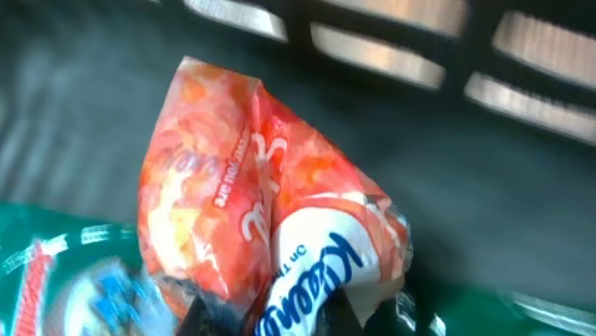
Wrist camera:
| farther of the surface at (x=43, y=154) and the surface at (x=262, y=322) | The surface at (x=43, y=154) |
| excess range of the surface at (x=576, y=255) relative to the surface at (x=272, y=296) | 3.1 centimetres |
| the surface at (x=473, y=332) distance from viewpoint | 11.6 centimetres |
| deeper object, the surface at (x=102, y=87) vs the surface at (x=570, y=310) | The surface at (x=102, y=87) |
